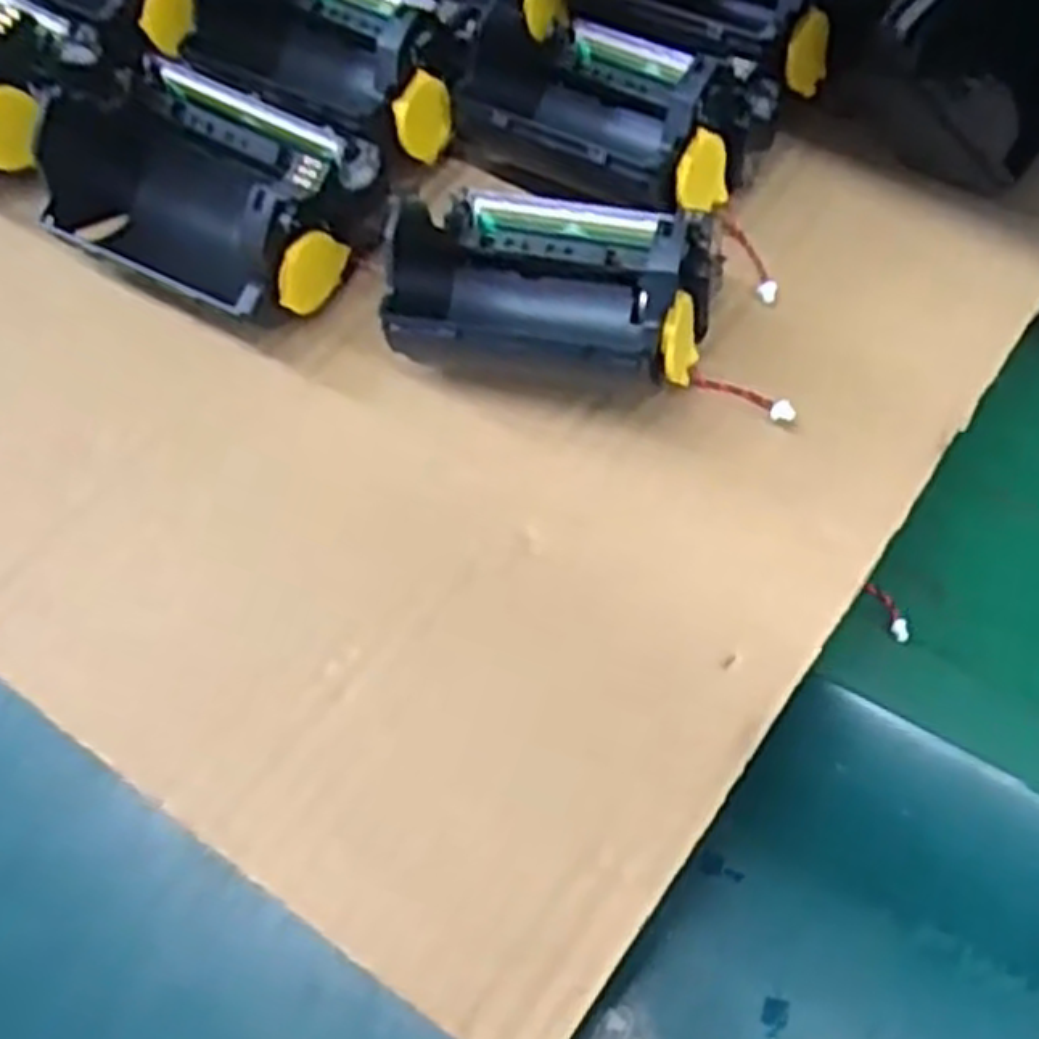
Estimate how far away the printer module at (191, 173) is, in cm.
27.0
